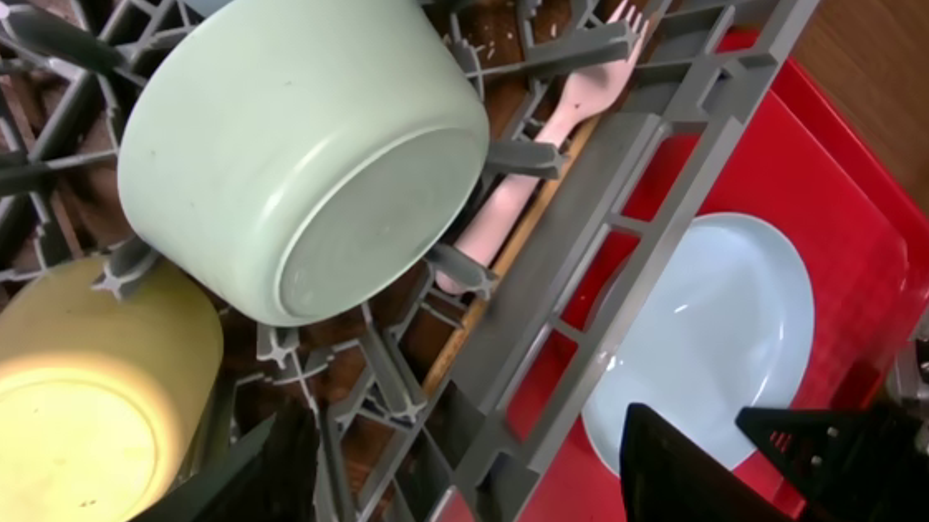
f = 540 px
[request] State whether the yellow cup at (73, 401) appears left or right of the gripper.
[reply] Easy: left.
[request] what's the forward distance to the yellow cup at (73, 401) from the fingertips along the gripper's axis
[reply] 0.030 m or so.
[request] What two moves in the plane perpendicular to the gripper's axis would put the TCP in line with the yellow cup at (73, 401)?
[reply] Move 0.098 m left and 0.022 m down.
